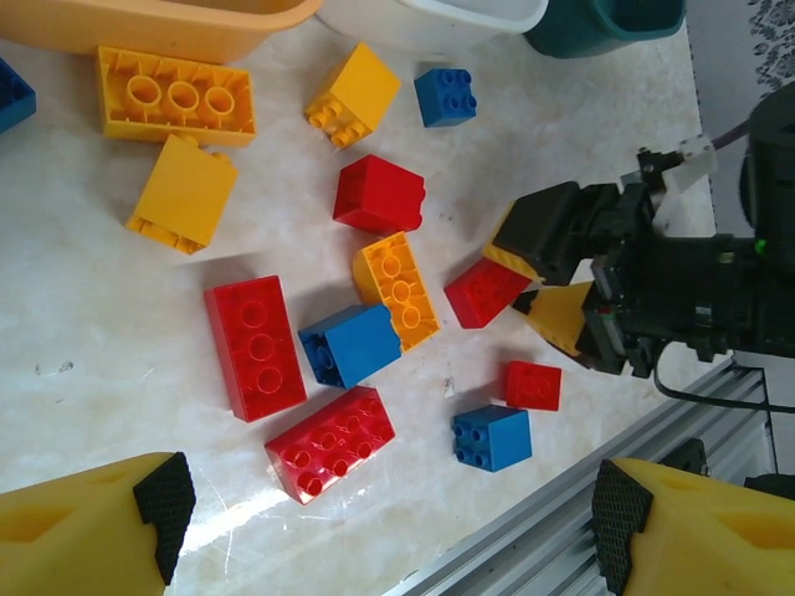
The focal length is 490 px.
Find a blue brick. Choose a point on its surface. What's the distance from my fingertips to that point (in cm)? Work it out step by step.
Where the fingertips would meet: at (393, 480), depth ≈ 9.4 cm
Blue brick: at (492, 433), depth ≈ 30.2 cm
Ahead = object depth − fingertip depth = 30.2 − 9.4 = 20.8 cm
Right of the fingertips ≈ 6.3 cm
Down from the fingertips ≈ 4.7 cm
Total distance = √(ahead² + right² + down²) = √(20.8² + 6.3² + 4.7²) = 22.2 cm
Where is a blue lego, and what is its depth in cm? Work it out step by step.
Location: (449, 104)
Opposite edges: (440, 68), (452, 125)
Apparent span = √((452 − 440)² + (125 − 68)²) = 58 px
True span ≈ 3.5 cm
Depth = focal length × true span ÷ apparent span = 490 × 3.5 ÷ 58 = 29.6 cm
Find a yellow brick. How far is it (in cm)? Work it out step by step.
Location: (388, 278)
Opposite edges: (374, 243), (414, 346)
Apparent span = √((414 − 374)² + (346 − 243)²) = 110 px
True span ≈ 6.3 cm
Depth = focal length × true span ÷ apparent span = 490 × 6.3 ÷ 110 = 28.1 cm
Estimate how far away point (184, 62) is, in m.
0.21
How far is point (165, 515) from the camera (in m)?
0.08
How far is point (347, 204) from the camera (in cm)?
26.9
